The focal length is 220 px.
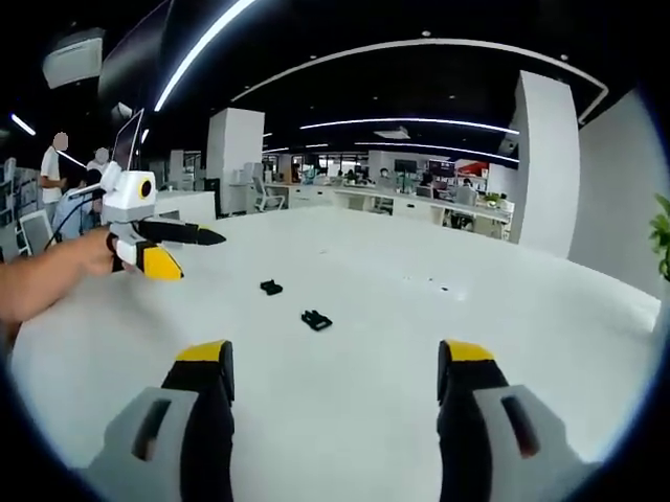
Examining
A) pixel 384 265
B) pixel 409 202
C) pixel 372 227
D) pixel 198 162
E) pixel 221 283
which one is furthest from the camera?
pixel 198 162

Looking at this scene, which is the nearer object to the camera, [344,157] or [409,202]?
[409,202]

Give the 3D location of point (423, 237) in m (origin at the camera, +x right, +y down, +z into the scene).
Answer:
(0.252, -0.031, 0.589)

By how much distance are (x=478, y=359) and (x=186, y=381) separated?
0.411 feet

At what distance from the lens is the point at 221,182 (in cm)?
407.4

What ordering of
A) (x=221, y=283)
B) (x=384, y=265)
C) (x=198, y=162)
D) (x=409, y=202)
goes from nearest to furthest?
1. (x=221, y=283)
2. (x=384, y=265)
3. (x=409, y=202)
4. (x=198, y=162)

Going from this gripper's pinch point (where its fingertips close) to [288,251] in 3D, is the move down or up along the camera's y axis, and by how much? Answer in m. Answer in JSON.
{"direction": "up", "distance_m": 0.050}

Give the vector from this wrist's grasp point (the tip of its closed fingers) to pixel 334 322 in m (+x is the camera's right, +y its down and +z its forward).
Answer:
(-0.011, 0.021, 0.092)

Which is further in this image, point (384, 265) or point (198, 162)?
point (198, 162)

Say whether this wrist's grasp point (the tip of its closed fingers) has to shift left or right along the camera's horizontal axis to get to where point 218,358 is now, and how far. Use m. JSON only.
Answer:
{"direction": "left", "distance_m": 0.064}

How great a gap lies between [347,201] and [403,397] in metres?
2.852

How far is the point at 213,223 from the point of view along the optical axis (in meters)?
0.646

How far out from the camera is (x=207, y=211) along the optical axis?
185.6 centimetres

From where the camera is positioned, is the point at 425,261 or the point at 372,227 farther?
the point at 372,227

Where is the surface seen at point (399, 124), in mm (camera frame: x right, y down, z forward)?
(1524, -2910, 4422)

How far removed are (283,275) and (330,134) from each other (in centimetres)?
517.1

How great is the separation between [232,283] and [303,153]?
530.4cm

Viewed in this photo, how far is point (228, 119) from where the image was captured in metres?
3.703

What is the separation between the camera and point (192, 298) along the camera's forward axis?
23.3cm

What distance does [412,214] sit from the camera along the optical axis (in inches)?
80.91

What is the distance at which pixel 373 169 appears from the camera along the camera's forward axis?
15.538 feet

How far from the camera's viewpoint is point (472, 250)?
0.502m

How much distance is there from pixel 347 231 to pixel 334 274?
285mm

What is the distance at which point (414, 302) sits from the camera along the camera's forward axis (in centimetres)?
26.0

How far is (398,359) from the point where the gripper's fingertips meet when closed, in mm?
73

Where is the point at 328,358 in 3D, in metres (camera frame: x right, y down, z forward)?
(-0.005, 0.093, 0.170)

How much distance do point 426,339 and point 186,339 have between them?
0.235m
